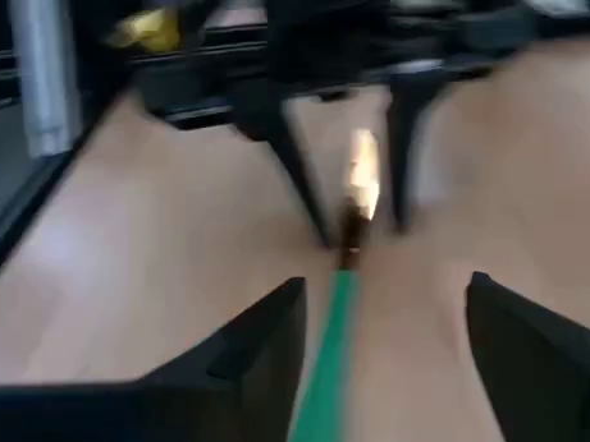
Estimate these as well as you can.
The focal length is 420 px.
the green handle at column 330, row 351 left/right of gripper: left
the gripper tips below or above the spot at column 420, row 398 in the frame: above
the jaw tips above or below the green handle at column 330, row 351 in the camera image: above
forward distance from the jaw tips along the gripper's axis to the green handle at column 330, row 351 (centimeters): 4
